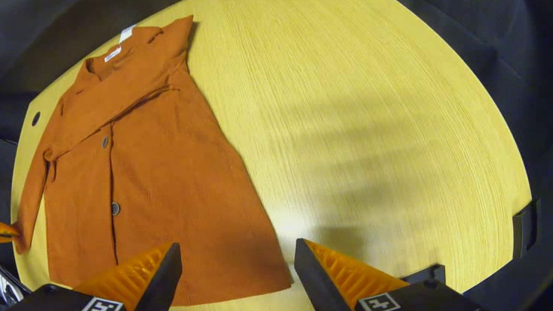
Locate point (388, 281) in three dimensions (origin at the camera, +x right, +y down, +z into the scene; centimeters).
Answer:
(5.6, 6.7, 9.1)

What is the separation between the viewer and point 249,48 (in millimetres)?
354

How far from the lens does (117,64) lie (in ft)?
1.377

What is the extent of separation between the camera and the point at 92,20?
1.253ft

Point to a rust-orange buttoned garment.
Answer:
[145,186]

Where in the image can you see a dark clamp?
(522,230)

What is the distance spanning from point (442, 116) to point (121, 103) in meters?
0.494

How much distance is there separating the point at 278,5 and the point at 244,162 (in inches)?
13.78

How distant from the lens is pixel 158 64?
362 millimetres

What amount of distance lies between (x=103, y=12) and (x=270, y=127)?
0.542 m

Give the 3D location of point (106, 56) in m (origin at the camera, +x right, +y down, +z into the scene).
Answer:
(-0.410, -0.281, 0.443)

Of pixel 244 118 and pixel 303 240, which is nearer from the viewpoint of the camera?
pixel 303 240

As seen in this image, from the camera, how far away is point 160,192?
0.288 metres

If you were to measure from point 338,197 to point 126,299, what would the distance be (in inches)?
8.74

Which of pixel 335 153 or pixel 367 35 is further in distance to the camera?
pixel 367 35

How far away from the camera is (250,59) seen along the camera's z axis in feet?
1.133

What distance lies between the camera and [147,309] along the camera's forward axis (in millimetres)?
70

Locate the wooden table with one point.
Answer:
(393, 133)

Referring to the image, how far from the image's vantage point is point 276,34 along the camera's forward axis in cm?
35.3

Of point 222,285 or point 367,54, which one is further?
point 367,54
